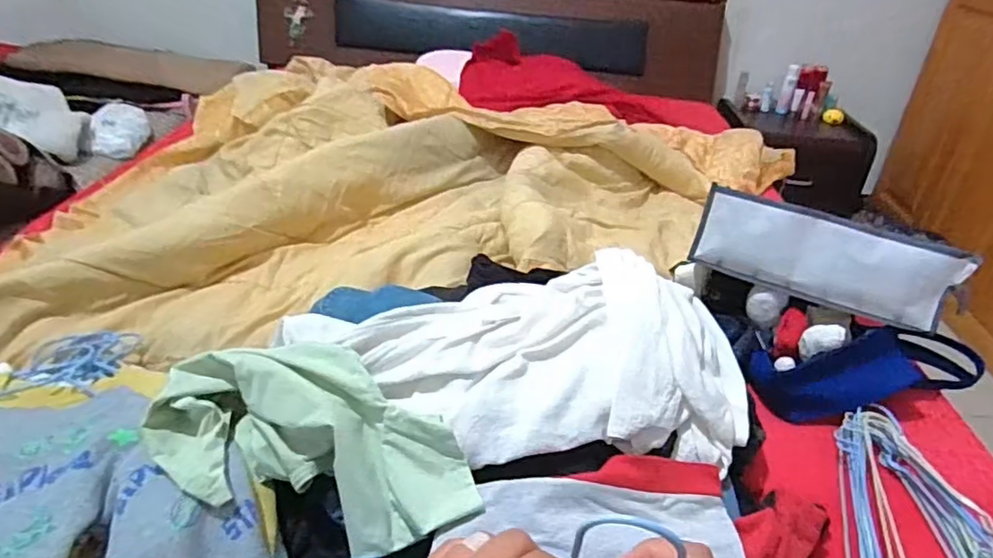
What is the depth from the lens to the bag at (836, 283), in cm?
86.8
